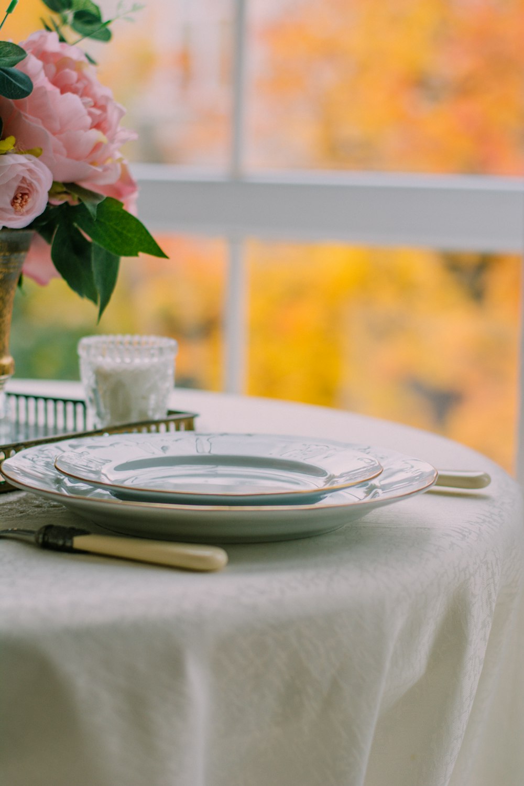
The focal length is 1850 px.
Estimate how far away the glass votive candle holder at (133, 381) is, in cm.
120.2
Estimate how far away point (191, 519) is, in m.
0.981
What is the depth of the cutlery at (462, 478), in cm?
109.6
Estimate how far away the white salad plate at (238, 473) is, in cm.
105.0
